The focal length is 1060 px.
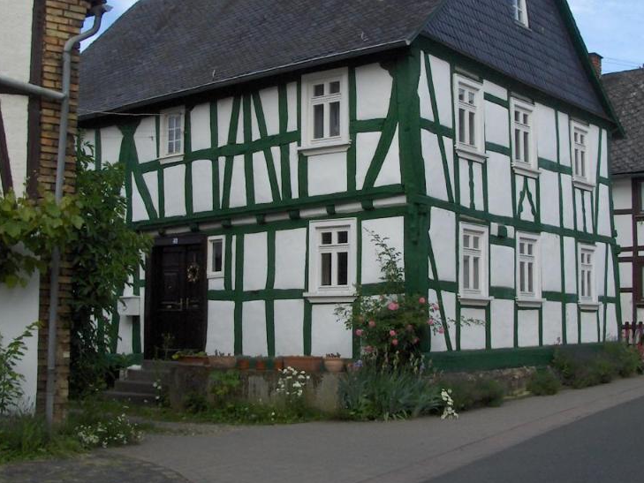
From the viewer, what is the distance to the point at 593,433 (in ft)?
42.2

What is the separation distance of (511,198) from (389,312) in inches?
189

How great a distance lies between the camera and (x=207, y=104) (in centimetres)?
1997

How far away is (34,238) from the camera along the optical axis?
1114cm

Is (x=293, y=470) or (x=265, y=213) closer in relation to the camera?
(x=293, y=470)

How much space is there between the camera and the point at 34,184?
11.8 m

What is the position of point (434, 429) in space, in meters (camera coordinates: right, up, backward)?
(1.45, -2.44, -14.00)

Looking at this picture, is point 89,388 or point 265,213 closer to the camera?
point 89,388

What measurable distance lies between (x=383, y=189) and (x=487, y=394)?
3526 millimetres

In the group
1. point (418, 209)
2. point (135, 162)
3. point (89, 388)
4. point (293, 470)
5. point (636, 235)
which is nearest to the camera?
point (293, 470)

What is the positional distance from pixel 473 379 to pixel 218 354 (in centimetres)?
454

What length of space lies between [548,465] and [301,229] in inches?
325

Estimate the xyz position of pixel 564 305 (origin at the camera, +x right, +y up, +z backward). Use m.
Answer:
(4.80, -1.25, -21.38)

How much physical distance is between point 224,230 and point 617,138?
1104 cm

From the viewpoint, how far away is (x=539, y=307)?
66.8ft

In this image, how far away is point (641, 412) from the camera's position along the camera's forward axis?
49.1 feet

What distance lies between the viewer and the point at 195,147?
20079 mm

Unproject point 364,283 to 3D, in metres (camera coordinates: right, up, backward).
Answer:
(0.67, -0.67, -17.00)

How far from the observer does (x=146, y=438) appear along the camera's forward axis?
13277 millimetres

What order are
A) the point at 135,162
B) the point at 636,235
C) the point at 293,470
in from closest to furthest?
the point at 293,470 < the point at 135,162 < the point at 636,235

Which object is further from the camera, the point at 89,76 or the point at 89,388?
the point at 89,76

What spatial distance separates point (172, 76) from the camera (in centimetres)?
2112

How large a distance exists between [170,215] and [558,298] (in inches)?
306
